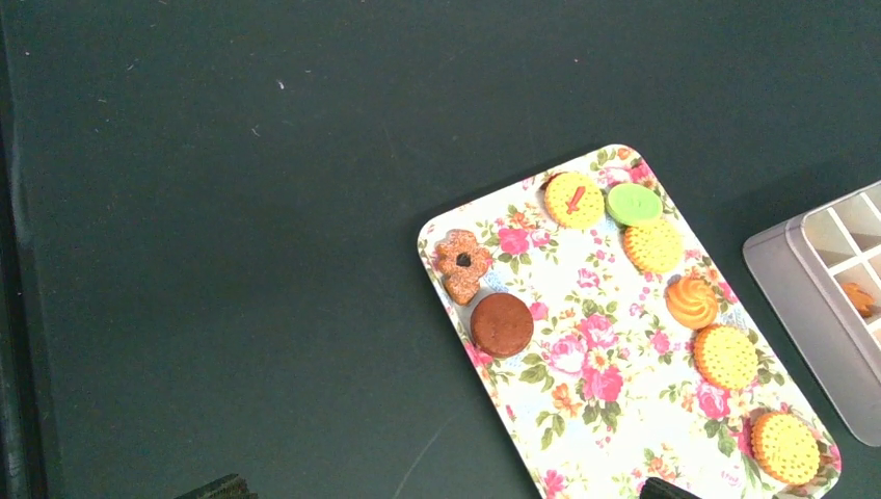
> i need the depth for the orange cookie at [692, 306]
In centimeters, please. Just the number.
34.6
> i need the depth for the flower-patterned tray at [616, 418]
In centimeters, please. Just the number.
31.9
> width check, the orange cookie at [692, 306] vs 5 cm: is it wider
no
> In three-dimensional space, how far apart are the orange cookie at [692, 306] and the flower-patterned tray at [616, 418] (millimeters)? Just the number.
106
